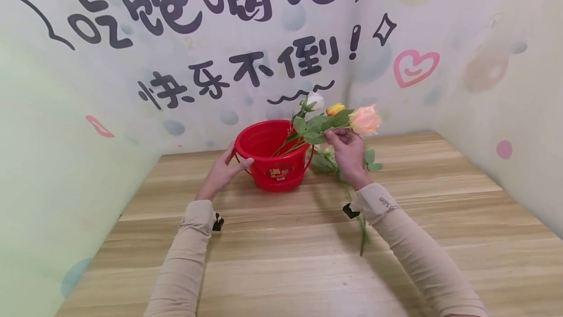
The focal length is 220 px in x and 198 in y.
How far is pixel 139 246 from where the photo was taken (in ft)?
1.687

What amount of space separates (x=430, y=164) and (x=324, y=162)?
1.000 feet

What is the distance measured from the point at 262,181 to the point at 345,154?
247 mm

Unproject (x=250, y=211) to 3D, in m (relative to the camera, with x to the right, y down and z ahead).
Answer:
(-0.082, 0.153, 0.575)

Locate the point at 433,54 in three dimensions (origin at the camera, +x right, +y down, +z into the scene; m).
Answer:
(0.421, -0.319, 0.600)

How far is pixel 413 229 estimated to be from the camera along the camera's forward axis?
0.347 metres

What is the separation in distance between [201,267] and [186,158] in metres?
0.490

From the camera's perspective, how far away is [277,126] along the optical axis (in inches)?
23.67

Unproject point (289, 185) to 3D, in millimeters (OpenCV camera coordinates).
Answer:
(21, 81, 579)

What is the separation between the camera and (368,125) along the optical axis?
427mm

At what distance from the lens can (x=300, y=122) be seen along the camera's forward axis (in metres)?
0.517

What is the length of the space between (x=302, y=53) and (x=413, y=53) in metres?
0.317

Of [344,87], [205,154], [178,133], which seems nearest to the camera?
[344,87]

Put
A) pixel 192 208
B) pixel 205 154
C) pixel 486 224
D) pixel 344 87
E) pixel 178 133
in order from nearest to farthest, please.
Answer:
pixel 192 208 → pixel 486 224 → pixel 344 87 → pixel 178 133 → pixel 205 154

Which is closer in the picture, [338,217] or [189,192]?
[338,217]

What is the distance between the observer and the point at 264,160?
1.745 ft

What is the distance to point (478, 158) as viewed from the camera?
23.87 inches

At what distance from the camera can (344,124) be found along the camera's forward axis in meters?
0.479

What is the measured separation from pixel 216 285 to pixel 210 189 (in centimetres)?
20.8

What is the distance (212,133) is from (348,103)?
46.2 cm

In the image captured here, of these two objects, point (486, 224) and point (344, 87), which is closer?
point (486, 224)

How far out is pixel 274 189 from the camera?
0.589 m

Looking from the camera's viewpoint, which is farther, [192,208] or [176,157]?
[176,157]
